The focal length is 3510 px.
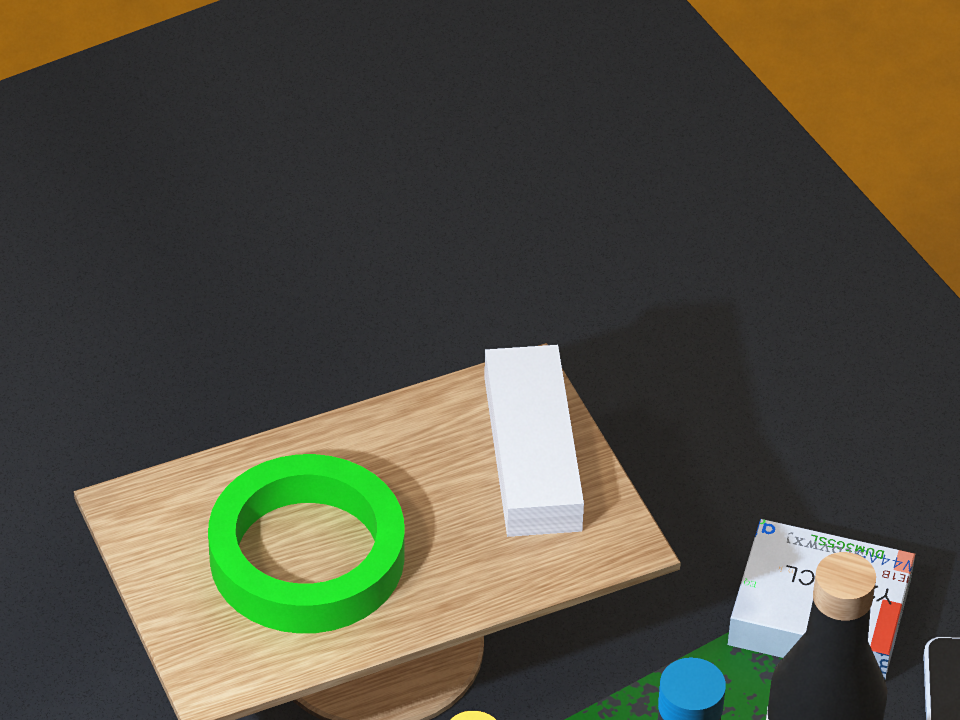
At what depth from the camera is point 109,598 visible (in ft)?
6.612

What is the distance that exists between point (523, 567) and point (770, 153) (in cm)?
47.6

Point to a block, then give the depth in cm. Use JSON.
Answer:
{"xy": [533, 441], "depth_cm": 192.8}

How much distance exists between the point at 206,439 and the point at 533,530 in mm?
273

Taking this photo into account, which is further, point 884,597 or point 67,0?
point 67,0

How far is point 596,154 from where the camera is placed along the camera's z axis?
2.268 m

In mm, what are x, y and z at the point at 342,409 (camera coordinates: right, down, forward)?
(-77, 28, 1973)

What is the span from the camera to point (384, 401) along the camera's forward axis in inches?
77.85

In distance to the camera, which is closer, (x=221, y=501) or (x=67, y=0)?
(x=221, y=501)

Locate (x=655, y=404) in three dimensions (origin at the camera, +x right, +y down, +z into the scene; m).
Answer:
(0.106, 0.027, 2.123)

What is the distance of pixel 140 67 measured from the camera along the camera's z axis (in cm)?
231.6

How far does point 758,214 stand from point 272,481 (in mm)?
466

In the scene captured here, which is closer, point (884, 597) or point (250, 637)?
point (250, 637)

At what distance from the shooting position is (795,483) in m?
2.082

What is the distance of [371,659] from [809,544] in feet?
0.983

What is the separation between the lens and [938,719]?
195.6 cm

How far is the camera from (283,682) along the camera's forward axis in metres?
1.843

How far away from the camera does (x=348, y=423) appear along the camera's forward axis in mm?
1966
